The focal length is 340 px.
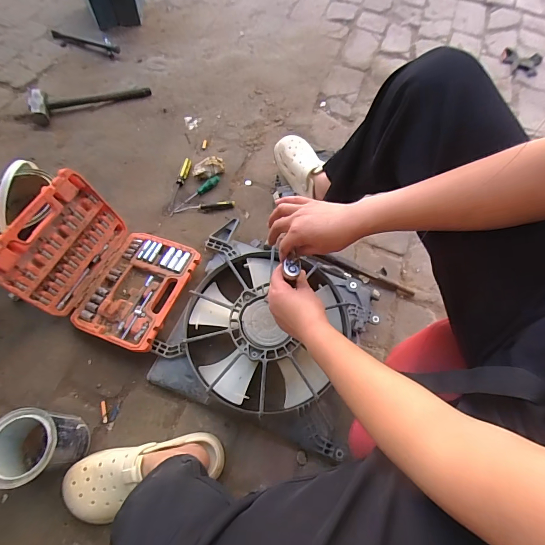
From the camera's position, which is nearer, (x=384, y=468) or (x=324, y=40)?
(x=384, y=468)

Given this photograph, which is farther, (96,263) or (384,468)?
(96,263)

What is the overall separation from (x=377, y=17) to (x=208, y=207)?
107.7cm

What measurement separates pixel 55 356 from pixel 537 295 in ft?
2.70

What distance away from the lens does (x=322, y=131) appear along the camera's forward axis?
1026 mm

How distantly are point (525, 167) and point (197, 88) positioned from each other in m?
1.04

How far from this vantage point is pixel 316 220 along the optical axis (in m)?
0.46

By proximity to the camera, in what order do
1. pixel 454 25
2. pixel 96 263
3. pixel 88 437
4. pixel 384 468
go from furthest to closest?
pixel 454 25
pixel 96 263
pixel 88 437
pixel 384 468

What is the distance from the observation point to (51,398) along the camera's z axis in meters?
0.66

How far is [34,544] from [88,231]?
1.830 ft

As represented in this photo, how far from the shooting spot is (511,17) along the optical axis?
4.329 ft

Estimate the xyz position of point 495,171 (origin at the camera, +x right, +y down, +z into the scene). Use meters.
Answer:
(0.230, -0.104, 0.350)

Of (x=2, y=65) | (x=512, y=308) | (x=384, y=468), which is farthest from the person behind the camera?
(x=2, y=65)

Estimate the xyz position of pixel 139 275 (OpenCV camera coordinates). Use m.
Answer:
(-0.300, 0.008, 0.769)

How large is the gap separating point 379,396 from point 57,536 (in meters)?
0.60

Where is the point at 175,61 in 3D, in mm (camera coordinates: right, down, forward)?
(-333, -720, 1163)

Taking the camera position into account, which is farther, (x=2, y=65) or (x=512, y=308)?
(x=2, y=65)

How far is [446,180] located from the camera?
0.38 metres

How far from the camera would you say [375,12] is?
131.7 cm

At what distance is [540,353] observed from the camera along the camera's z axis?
33.8 centimetres

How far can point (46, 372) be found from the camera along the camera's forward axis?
26.74 inches

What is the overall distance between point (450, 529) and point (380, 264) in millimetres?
621

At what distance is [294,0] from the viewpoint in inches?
53.37
